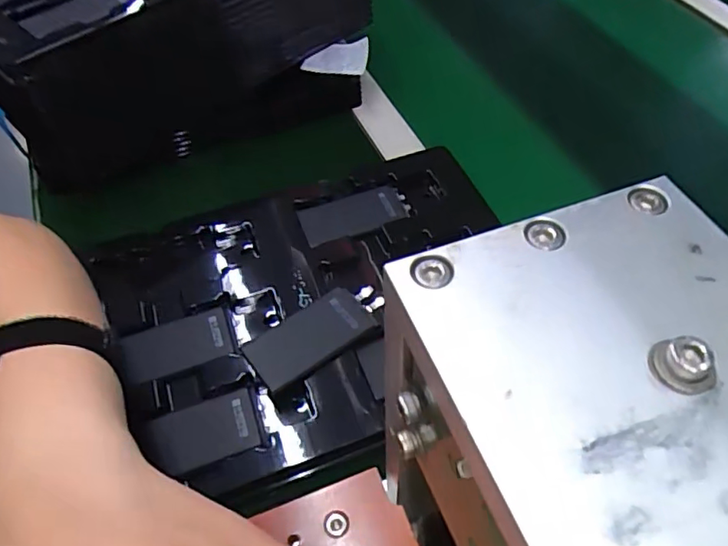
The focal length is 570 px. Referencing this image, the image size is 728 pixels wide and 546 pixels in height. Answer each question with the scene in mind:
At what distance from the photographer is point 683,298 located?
126 millimetres

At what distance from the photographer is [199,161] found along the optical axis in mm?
505

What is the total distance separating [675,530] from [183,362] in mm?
336

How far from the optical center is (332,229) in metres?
0.46

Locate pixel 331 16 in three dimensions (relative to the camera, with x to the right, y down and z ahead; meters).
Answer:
(-0.033, -0.262, 0.587)

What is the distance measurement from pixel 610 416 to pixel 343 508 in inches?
5.86

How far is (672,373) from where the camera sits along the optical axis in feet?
0.37

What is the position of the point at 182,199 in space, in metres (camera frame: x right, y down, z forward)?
(-0.161, -0.065, 0.511)

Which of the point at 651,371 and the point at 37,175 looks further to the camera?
the point at 37,175

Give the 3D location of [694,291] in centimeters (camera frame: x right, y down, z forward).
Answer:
(7.4, 0.4, 12.7)

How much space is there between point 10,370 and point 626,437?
24.9 cm

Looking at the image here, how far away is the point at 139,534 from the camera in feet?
0.62

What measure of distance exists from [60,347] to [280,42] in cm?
38.2

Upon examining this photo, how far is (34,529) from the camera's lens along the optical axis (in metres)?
0.20

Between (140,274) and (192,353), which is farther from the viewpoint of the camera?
(140,274)

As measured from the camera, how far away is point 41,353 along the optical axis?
26.0 centimetres

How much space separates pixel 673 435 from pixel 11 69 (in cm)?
45.4

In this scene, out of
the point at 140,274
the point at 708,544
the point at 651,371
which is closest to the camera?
the point at 708,544

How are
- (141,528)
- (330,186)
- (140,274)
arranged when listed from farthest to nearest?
1. (330,186)
2. (140,274)
3. (141,528)

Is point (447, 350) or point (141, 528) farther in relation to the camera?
point (141, 528)

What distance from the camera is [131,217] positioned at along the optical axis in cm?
53.1

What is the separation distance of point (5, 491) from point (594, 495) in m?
0.20

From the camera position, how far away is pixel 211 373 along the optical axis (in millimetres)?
380
